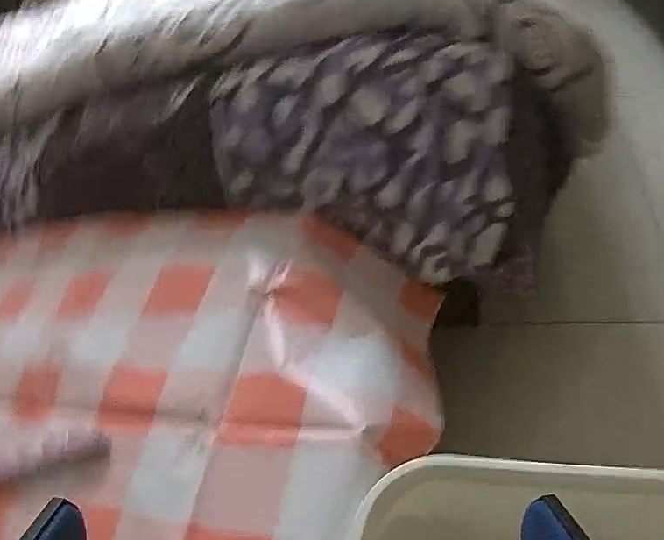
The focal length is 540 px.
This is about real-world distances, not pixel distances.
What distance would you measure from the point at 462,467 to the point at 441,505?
3.3cm

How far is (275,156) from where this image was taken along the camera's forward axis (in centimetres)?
50.4

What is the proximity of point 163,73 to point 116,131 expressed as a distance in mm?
86

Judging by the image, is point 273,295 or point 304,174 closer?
point 273,295

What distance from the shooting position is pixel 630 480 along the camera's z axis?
239 mm

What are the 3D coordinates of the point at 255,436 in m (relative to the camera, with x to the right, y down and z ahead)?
(-0.048, 0.104, 0.326)

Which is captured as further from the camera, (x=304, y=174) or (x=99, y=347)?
(x=304, y=174)

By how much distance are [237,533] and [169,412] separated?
111mm

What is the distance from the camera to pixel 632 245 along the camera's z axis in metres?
0.692

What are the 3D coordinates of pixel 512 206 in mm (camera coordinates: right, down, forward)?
(160, -60, 463)

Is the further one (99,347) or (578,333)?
(578,333)

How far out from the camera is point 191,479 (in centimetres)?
31.5

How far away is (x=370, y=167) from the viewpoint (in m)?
0.470

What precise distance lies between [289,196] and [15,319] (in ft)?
1.026

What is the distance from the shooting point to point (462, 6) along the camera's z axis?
45.7 cm

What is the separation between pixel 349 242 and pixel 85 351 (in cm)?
26.1

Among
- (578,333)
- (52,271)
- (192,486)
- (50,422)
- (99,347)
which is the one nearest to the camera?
(192,486)

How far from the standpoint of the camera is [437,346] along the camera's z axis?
0.663 metres

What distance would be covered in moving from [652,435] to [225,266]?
0.478 m

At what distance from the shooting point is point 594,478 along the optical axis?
0.247 metres

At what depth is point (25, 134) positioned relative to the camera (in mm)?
659

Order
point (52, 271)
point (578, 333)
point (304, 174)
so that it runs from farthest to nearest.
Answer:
point (578, 333) → point (52, 271) → point (304, 174)

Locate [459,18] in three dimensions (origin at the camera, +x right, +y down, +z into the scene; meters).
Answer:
(0.119, -0.239, 0.461)
